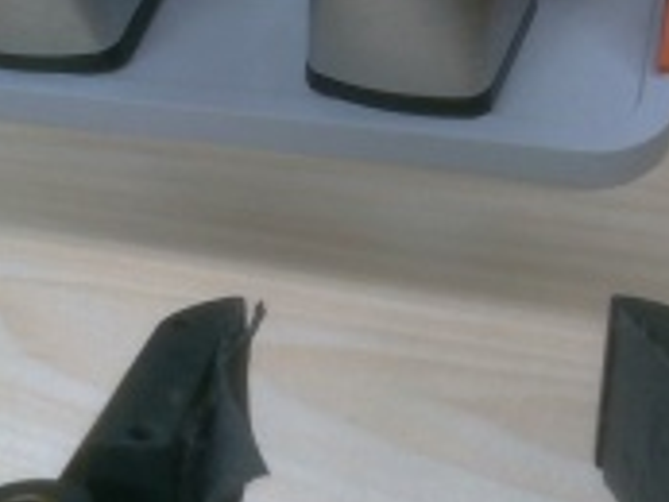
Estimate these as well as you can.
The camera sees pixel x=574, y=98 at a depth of 21.1 centimeters.
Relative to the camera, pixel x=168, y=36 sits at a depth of 25.3 centimeters.
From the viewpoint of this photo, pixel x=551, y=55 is 22.1 centimeters away.
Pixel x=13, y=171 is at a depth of 24.0 centimeters.
